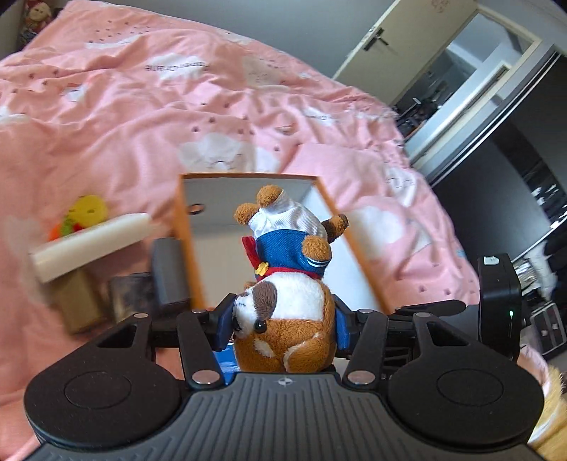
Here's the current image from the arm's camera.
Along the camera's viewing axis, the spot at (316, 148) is 58.6 cm out.
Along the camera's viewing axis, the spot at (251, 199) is 37.3 cm out.
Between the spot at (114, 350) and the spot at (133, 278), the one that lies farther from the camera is the spot at (133, 278).
